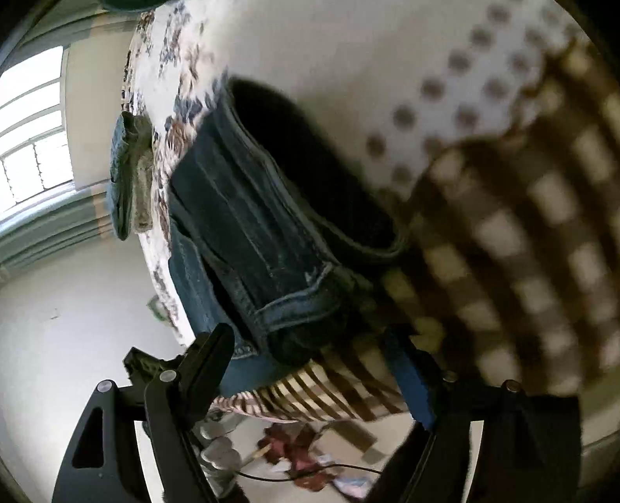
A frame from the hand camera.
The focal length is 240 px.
Question: What's the depth of the spot at <114, 330> in this frame?
Answer: Around 1.50 m.

Question: How much distance separates the camera from the spot at <113, 316>?
Answer: Around 1.56 m.

Question: Let me know the depth of the spot at <468, 395>.
Answer: Around 0.06 m.

Question: Work out how far the spot at <131, 265> is from the camera's viewpoint.
Answer: Around 1.92 m.

